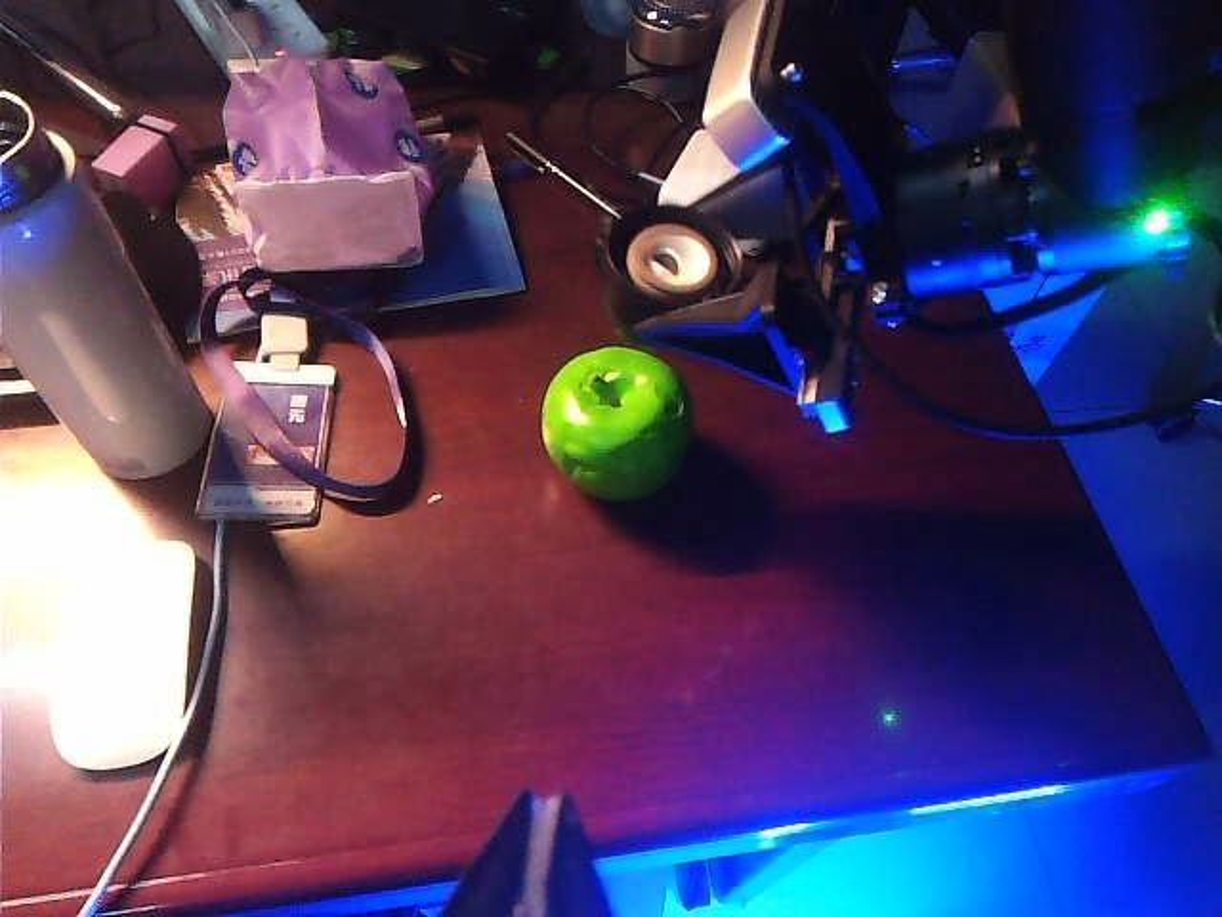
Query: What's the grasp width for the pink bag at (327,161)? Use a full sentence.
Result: Side to side, the width of the pink bag at (327,161) is about 4.6 inches.
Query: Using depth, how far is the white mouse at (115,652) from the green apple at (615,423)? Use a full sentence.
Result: A string stretched from the white mouse at (115,652) to the green apple at (615,423) would measure 10.2 inches.
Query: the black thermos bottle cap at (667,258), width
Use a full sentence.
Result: Side to side, the width of the black thermos bottle cap at (667,258) is about 2.4 inches.
